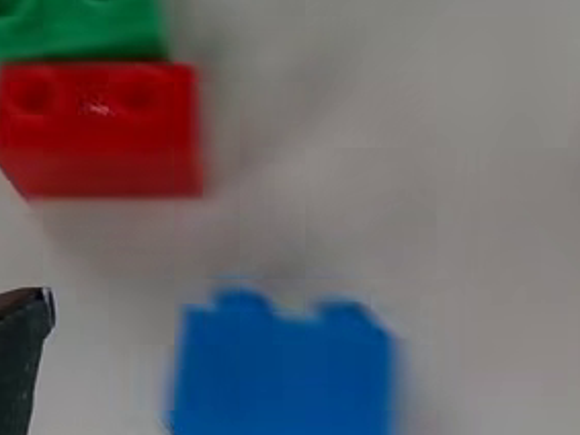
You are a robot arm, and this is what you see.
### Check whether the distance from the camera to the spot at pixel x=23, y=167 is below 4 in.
No.

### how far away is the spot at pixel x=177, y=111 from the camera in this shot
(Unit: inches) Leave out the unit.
5.2

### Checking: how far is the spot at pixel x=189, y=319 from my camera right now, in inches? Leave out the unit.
5.0

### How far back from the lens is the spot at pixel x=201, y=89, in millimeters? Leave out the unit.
158

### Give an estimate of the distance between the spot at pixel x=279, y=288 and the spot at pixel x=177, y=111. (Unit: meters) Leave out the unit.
0.035

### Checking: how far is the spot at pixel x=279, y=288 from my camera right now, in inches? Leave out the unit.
5.6

